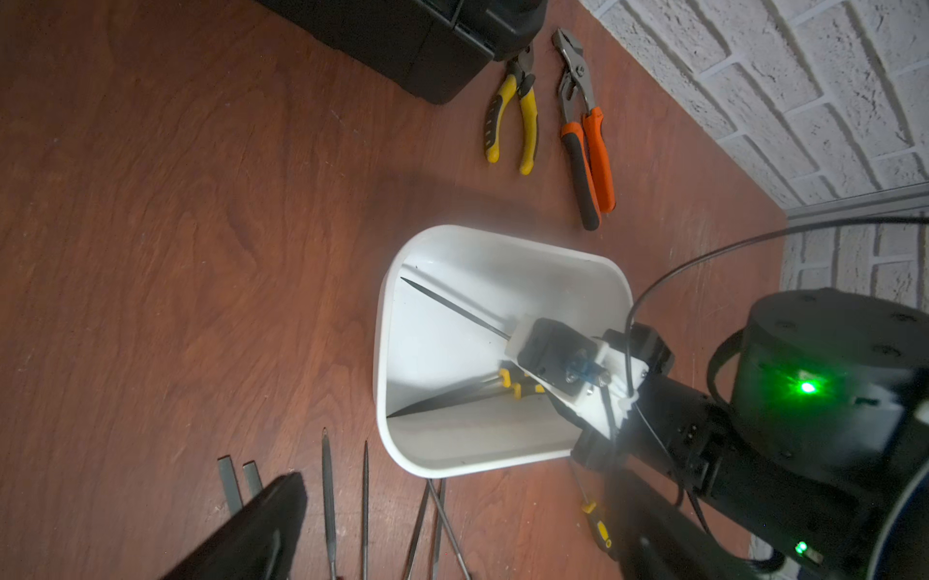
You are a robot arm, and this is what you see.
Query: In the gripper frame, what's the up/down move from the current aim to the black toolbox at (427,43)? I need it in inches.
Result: Just 5 inches up.
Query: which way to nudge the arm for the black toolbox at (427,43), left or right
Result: I'm going with left.
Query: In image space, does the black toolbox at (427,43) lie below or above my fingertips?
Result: In the image, the black toolbox at (427,43) is above the fingertips.
